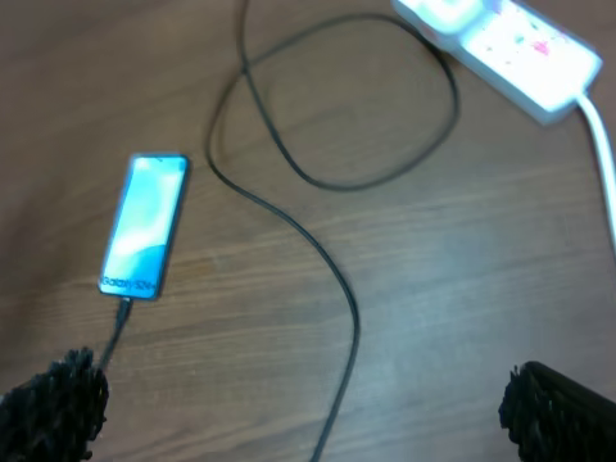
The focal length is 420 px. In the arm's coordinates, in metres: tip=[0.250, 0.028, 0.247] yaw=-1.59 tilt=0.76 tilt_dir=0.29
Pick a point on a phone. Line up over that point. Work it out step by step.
Phone: pixel (134, 265)
Going straight down, the gripper lands at: (405, 362)
Gap right in the picture ≈ -0.272 m
Gap up in the picture ≈ 0.094 m
Picture right, in the arm's axes = (cos(yaw), sin(yaw)) = (cos(-1.59), sin(-1.59)) = (-0.019, -1.000)
Picture up, in the arm's axes = (-sin(yaw), cos(yaw)) = (1.000, -0.019)
Move = gap right × picture right + gap up × picture up = -0.272 × (-0.019, -1.000) + 0.094 × (1.000, -0.019) = (0.099, 0.270) m
New position = tip + move = (0.250, 0.028) + (0.099, 0.270) = (0.349, 0.298) m
Distance to move = √(0.099² + 0.270²) = 0.288 m
Already lined up (within 0.02 m)? 0.288 ≥ 0.02, so no
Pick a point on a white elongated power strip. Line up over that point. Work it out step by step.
White elongated power strip: pixel (533, 62)
Going straight down, the gripper lands at: (405, 362)
Gap right in the picture ≈ 0.120 m
Gap up in the picture ≈ 0.241 m
Picture right, in the arm's axes = (cos(yaw), sin(yaw)) = (cos(-1.59), sin(-1.59)) = (-0.019, -1.000)
Picture up, in the arm's axes = (-sin(yaw), cos(yaw)) = (1.000, -0.019)
Move = gap right × picture right + gap up × picture up = 0.120 × (-0.019, -1.000) + 0.241 × (1.000, -0.019) = (0.239, -0.125) m
New position = tip + move = (0.250, 0.028) + (0.239, -0.125) = (0.489, -0.097) m
Distance to move = √(0.239² + (-0.125)²) = 0.270 m
Already lined up (within 0.02 m)? 0.270 ≥ 0.02, so no
